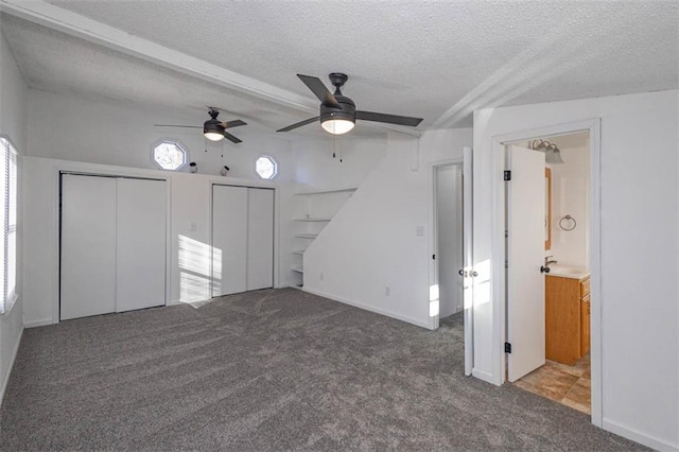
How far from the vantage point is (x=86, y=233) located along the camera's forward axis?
170 inches

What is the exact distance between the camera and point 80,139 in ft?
15.1

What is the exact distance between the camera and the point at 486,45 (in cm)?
175

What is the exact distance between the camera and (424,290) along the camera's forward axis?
13.3ft

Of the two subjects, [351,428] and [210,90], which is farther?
[210,90]

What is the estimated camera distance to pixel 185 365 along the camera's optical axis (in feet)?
9.71

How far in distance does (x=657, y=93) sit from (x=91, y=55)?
14.4 feet

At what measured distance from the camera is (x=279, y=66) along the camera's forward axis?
7.38 feet

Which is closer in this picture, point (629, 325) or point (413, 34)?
point (413, 34)

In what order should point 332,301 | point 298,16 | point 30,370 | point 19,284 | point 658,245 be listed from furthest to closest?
point 332,301
point 19,284
point 30,370
point 658,245
point 298,16

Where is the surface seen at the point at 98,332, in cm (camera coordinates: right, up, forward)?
(-290, -128, 378)

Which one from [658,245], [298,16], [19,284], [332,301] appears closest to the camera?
[298,16]

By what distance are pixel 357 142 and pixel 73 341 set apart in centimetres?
481

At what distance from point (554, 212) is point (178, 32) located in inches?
163

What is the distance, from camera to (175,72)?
3098mm

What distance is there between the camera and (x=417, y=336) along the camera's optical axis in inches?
145

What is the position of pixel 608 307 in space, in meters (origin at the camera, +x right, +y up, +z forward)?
(1.82, -0.55, 2.13)

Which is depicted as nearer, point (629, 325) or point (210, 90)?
point (629, 325)

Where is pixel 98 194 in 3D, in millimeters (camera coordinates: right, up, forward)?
(-3387, 439, 4410)

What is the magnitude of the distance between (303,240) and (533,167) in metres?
4.59

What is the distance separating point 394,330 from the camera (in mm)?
3902

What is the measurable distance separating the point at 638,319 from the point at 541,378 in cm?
110

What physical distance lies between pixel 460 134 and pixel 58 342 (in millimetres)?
5122
